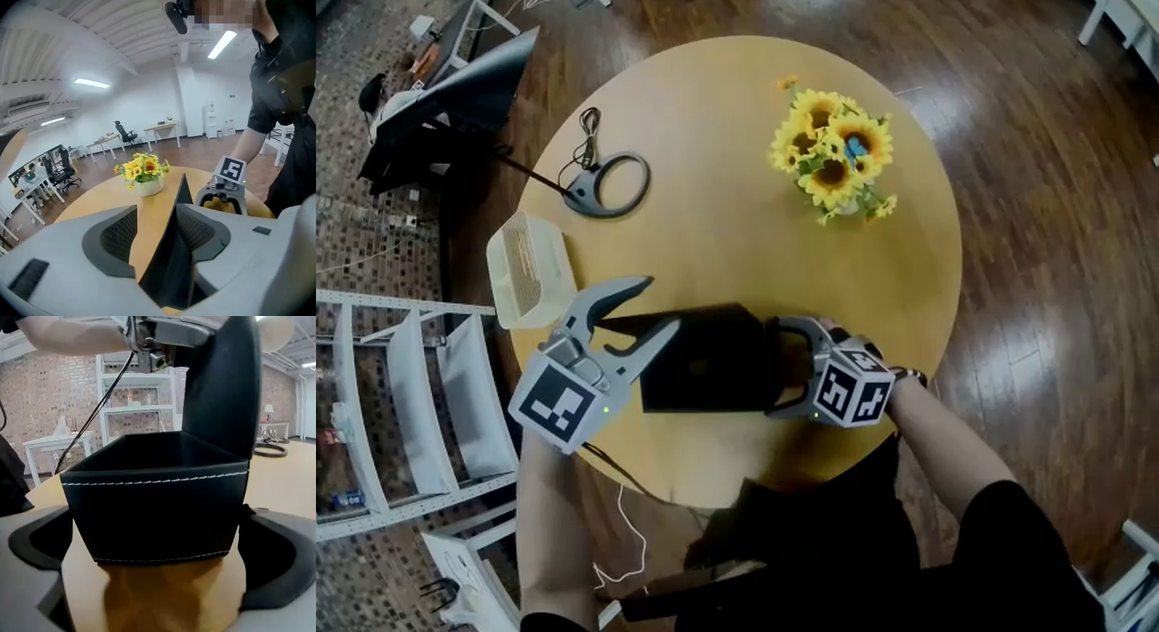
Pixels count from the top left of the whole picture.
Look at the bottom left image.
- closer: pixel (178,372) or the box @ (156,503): box @ (156,503)
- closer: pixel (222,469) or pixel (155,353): pixel (222,469)
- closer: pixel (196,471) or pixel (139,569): pixel (196,471)
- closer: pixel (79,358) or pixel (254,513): pixel (254,513)
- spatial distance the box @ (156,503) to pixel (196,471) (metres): 0.03
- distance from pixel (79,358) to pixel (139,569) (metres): 2.71
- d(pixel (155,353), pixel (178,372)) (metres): 2.52
